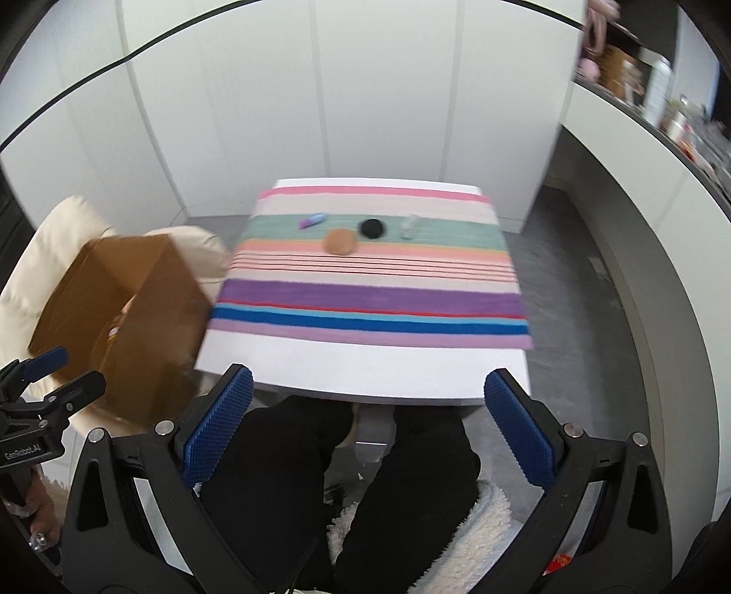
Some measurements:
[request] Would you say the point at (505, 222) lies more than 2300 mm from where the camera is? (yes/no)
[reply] no
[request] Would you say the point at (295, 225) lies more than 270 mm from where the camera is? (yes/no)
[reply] yes
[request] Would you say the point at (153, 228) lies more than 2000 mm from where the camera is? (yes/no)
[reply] no
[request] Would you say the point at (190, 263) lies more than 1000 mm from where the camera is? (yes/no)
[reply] no
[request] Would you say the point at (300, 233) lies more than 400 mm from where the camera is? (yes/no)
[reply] yes
